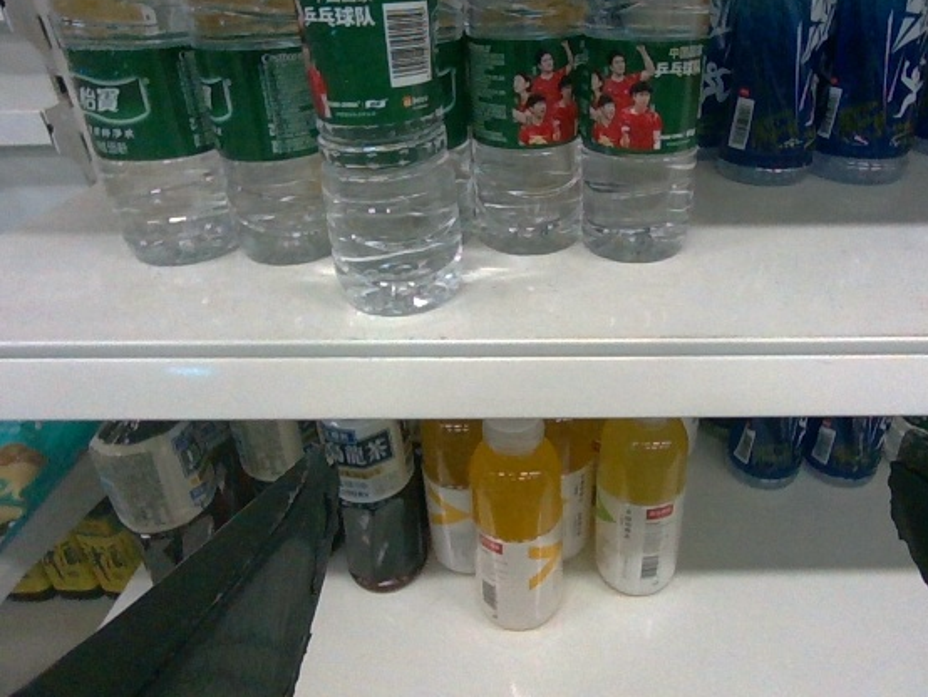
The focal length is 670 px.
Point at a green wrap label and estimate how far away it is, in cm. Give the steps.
Location: (136, 94)
Opposite edges: (138, 48), (141, 159)
Span in the image = √((141 - 138)² + (159 - 48)²) = 111 px
Physical span ≈ 5.4 cm
Distance = focal length · physical span / span in the image = 670 · 5.4 / 111 = 32.6 cm
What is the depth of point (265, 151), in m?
0.337
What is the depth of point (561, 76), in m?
0.337
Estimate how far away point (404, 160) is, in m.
0.285
